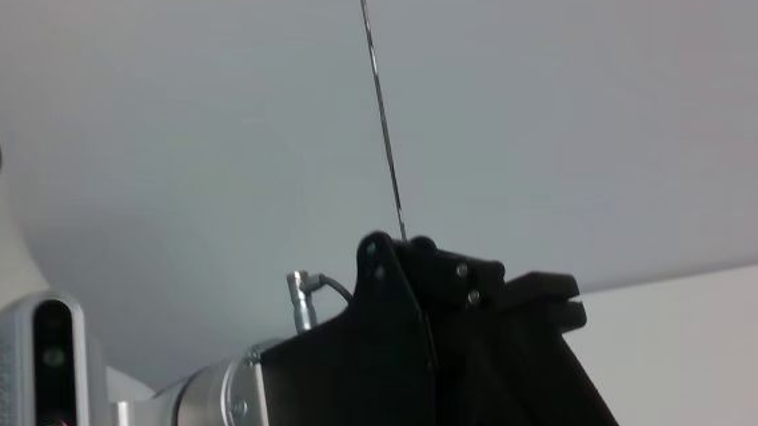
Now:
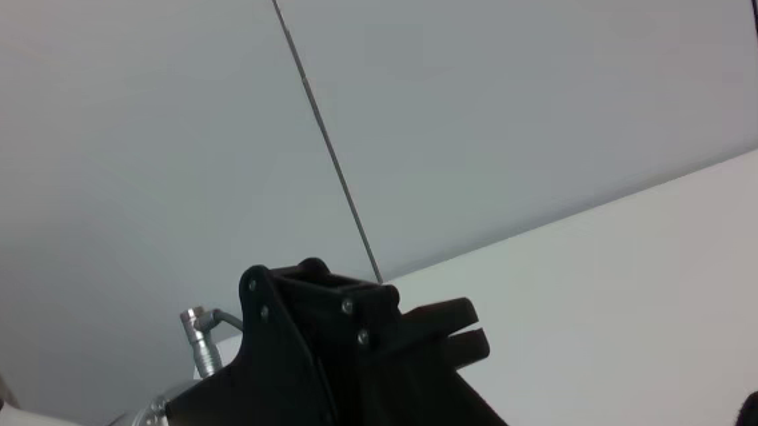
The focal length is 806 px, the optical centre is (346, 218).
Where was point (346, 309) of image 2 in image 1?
[460, 272]
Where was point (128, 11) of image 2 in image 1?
[231, 21]
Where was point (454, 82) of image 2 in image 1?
[524, 132]
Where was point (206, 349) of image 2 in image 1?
[305, 308]
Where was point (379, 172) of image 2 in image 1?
[438, 207]
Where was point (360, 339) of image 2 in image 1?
[470, 299]
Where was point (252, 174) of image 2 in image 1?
[318, 190]
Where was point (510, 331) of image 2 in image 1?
hidden
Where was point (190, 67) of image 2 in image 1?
[278, 81]
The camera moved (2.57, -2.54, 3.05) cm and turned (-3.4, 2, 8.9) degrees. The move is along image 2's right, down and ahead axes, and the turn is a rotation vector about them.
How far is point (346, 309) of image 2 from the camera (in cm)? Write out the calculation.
Match in image 1: (460, 272)
Lens distortion: small
Without the rotation = (460, 272) rotated by (3.4, -2, -8.9) degrees = (435, 208)
Disparity in y = 208 - 309 = -101 px
Pixels from centre = 208 - 218 = -10 px
Depth = (focal length × move down - pixels from centre × move ahead) / disparity = (806 × (-2.54) - (-10) × 3.05) / (-101) = (-2047.24 - (-30.5)) / (-101) = -2016.74 / (-101) = 20.0 cm
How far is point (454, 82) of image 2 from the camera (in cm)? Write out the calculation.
Match in image 1: (524, 132)
Lens distortion: small
Without the rotation = (524, 132) rotated by (3.4, -2, -8.9) degrees = (477, 60)
Disparity in x = 477 - 454 = 23 px
Pixels from centre = 477 - 346 = 131 px
Depth = (focal length × move right - pixels from centre × move ahead) / disparity = (806 × 2.57 - 131 × 3.05) / 23 = (2071.42 - 399.55) / 23 = 1671.87 / 23 = 72.7 cm
